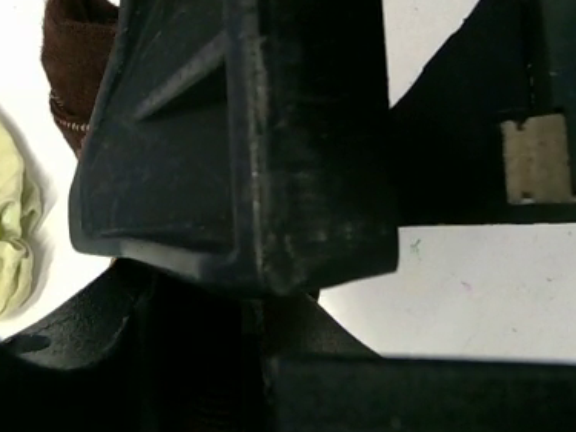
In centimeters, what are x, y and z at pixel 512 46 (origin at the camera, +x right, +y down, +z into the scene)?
(5.2, -3.9, 14.1)

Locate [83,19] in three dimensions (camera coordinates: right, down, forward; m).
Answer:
(-0.039, -0.037, 0.109)

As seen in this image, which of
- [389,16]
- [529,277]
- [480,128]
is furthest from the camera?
[389,16]

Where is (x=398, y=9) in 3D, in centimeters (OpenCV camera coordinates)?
(6.4, -12.0, 34.6)

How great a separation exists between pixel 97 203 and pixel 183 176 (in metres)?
0.03

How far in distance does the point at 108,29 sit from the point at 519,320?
25.7 centimetres

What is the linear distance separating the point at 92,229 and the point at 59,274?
0.945 feet

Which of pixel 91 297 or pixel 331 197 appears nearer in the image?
pixel 331 197

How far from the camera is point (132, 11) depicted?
8.9 cm

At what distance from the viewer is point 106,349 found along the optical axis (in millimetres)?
71

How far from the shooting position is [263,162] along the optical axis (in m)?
0.05

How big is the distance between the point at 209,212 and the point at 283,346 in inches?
0.77

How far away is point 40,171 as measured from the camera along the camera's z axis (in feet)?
1.27

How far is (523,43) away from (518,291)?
0.623 feet

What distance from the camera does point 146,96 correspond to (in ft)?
0.29

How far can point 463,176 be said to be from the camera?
0.15 meters

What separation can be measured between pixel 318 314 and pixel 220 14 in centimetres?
4.5

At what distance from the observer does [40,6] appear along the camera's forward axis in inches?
16.36

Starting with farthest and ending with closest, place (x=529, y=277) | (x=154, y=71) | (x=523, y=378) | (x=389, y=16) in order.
(x=389, y=16) > (x=529, y=277) > (x=154, y=71) > (x=523, y=378)

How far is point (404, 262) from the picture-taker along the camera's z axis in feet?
1.05

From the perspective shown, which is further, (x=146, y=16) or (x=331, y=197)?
(x=146, y=16)

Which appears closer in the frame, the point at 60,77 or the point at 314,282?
the point at 314,282

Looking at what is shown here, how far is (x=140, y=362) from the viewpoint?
0.07 metres
